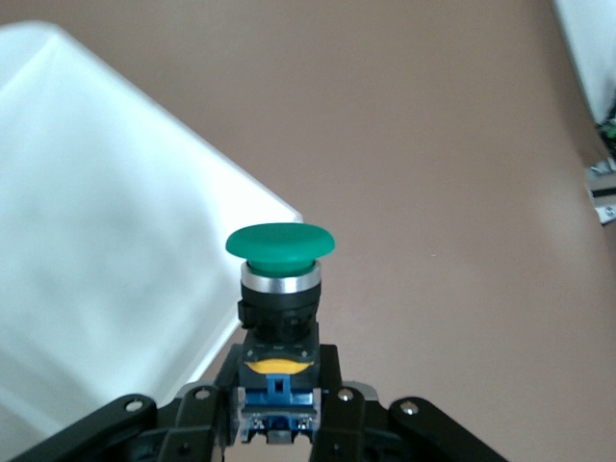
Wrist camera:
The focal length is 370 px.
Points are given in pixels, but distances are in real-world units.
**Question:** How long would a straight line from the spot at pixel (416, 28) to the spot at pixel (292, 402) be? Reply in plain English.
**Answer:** They're about 45.8 cm apart.

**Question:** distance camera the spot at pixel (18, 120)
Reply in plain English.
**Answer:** 31.5 cm or so.

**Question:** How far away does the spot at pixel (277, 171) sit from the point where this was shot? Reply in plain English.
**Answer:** The camera is 40.0 cm from the spot at pixel (277, 171).

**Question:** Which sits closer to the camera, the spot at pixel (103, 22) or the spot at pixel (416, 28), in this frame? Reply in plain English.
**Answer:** the spot at pixel (103, 22)

